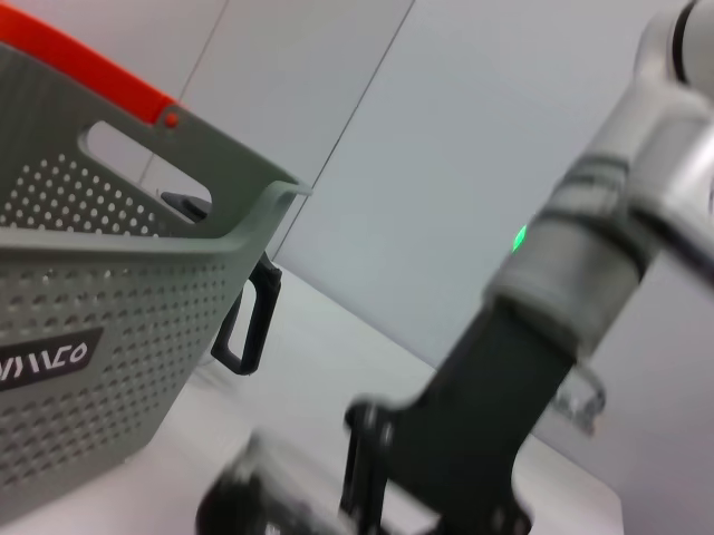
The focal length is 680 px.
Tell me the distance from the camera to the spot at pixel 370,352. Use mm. About 862 mm.
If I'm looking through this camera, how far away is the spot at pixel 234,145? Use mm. The depth is 438 mm.
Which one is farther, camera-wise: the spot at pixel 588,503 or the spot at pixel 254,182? The spot at pixel 588,503 is the more distant one.
